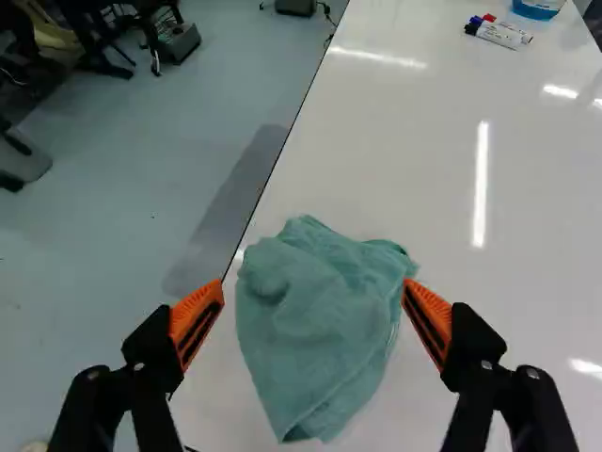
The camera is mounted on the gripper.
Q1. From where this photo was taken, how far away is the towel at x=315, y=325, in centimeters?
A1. about 18.3 cm

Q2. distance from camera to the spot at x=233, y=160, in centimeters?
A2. about 135.5 cm

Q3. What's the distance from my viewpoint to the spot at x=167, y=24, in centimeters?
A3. about 172.6 cm

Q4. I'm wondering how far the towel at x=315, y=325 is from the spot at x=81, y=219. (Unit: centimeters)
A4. about 163.1 cm

